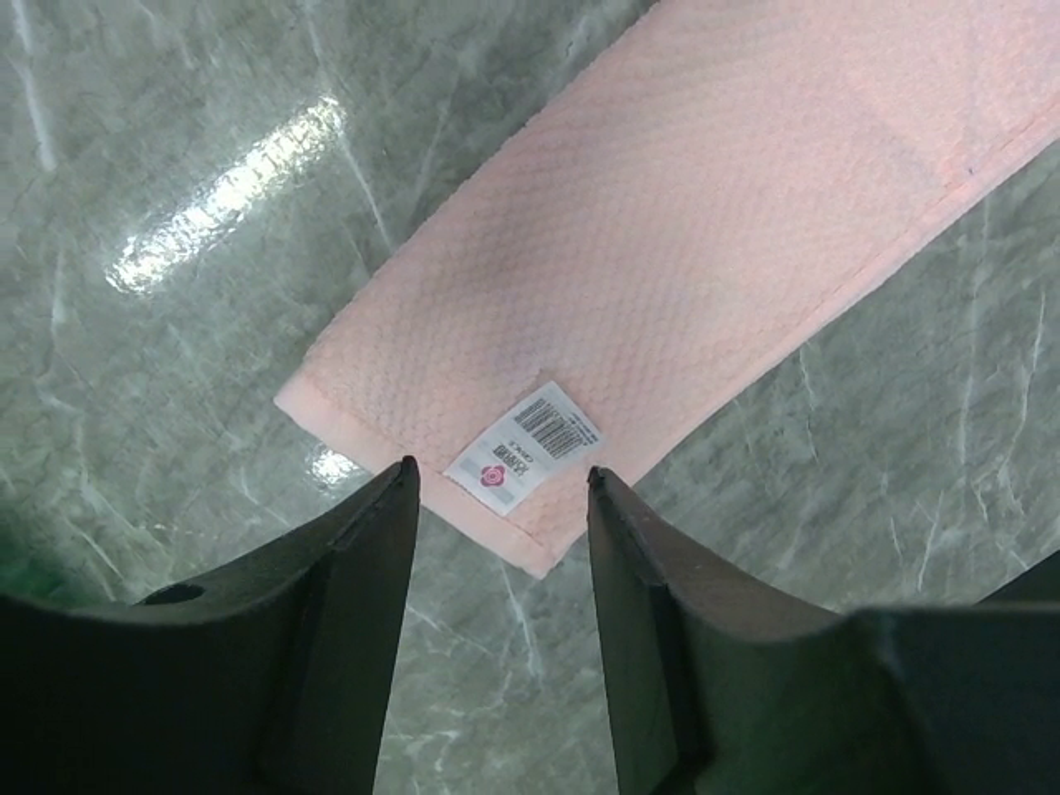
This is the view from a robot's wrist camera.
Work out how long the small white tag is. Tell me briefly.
0.047 m.
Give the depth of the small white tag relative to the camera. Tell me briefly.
Approximately 0.221 m.
